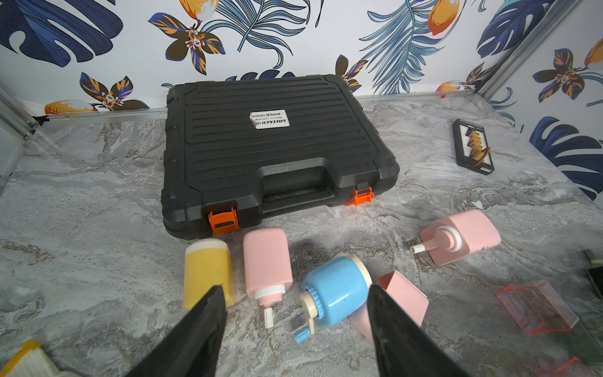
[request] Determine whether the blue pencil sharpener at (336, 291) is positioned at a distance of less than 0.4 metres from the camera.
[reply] yes
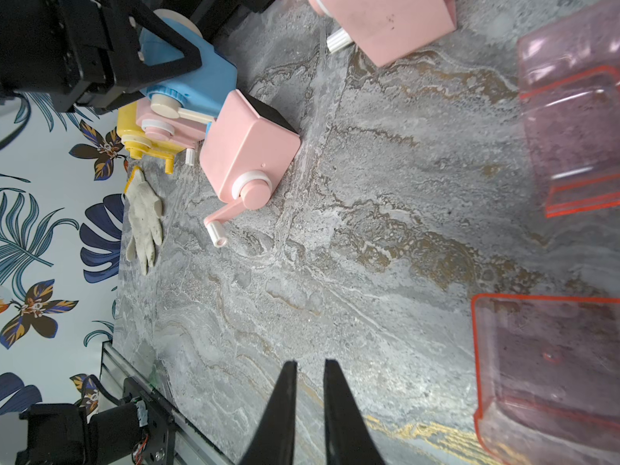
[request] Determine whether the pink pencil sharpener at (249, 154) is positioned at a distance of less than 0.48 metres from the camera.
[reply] yes
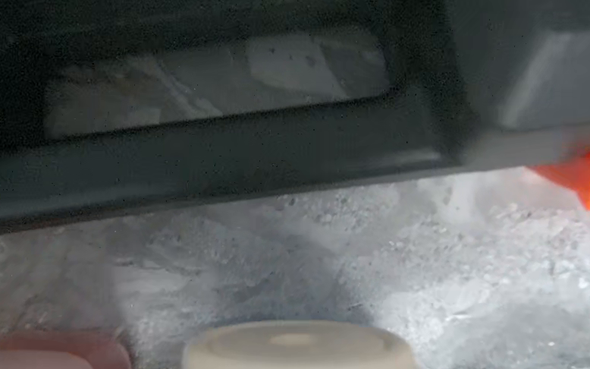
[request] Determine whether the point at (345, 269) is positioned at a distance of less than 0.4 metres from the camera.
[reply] yes
